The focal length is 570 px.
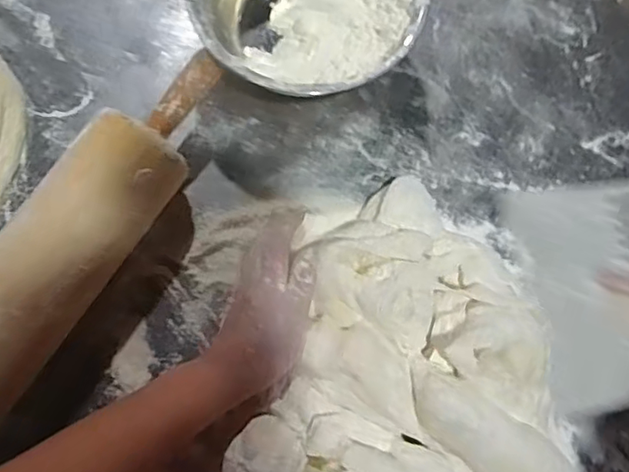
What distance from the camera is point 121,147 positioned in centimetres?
37.6

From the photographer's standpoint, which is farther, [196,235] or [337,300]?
[196,235]

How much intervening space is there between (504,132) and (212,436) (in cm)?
34.6

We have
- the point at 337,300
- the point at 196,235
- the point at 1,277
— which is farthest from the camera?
the point at 196,235

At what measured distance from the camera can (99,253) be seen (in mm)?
381

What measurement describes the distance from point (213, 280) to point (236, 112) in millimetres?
149

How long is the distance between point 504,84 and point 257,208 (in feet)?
0.817

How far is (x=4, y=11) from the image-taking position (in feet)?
1.563

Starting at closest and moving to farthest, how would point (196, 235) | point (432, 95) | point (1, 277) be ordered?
point (1, 277), point (196, 235), point (432, 95)

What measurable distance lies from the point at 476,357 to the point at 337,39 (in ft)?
0.904

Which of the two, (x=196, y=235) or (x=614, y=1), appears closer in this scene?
(x=196, y=235)

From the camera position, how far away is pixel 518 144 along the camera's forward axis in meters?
0.503

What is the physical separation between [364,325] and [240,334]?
0.087m

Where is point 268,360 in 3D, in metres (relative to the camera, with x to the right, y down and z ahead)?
(-0.031, 0.081, 0.379)

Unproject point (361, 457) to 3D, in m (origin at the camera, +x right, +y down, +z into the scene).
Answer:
(0.027, 0.134, 0.362)

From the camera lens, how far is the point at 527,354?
1.336 ft

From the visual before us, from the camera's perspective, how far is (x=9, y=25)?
1.558 feet

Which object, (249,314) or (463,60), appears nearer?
(249,314)

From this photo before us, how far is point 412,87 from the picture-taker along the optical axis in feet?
1.656

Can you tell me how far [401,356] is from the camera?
1.312 feet

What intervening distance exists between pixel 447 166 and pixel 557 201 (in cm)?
9.1

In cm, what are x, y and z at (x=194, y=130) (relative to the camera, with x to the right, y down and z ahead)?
(-10.5, -9.3, 48.0)

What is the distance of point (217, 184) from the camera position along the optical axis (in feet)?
1.551
